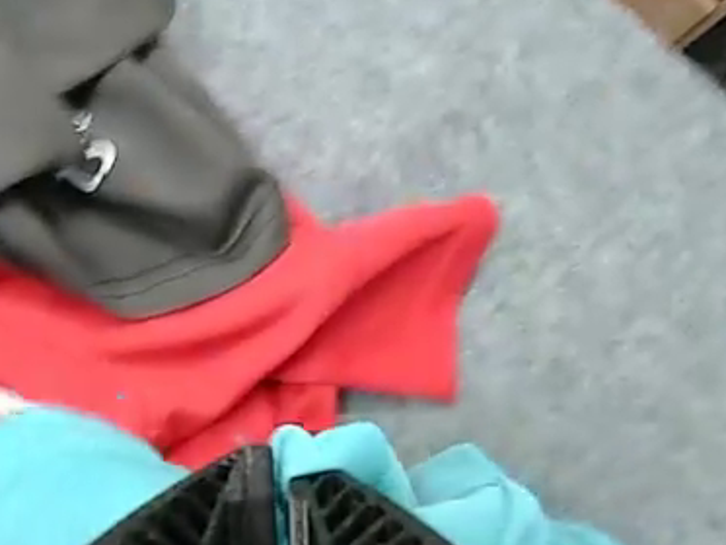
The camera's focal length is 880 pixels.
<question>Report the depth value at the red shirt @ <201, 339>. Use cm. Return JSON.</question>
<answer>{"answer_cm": 30.4}</answer>
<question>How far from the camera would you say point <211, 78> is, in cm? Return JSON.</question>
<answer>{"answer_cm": 36.1}</answer>
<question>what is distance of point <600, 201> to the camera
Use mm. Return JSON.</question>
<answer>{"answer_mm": 396}</answer>
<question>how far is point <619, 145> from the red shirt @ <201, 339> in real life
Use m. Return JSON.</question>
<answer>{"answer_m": 0.215}</answer>
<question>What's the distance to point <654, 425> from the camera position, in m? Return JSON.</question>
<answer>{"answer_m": 0.371}</answer>
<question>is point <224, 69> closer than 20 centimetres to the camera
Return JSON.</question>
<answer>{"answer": false}</answer>
